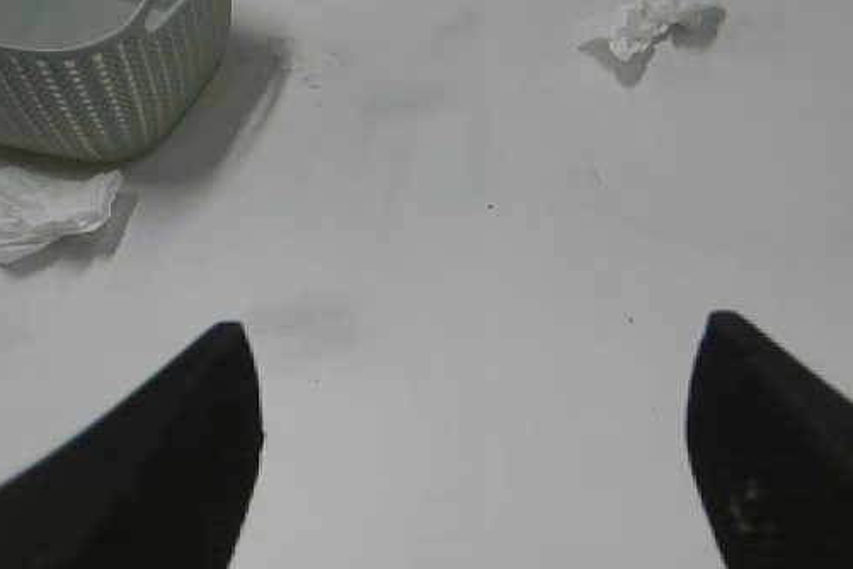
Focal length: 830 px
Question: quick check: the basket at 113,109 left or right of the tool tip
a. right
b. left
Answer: b

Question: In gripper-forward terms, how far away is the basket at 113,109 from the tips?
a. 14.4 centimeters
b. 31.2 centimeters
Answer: b

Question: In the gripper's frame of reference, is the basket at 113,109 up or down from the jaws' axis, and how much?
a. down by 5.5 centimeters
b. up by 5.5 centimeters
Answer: a

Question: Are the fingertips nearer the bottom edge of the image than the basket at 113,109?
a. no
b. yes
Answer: b

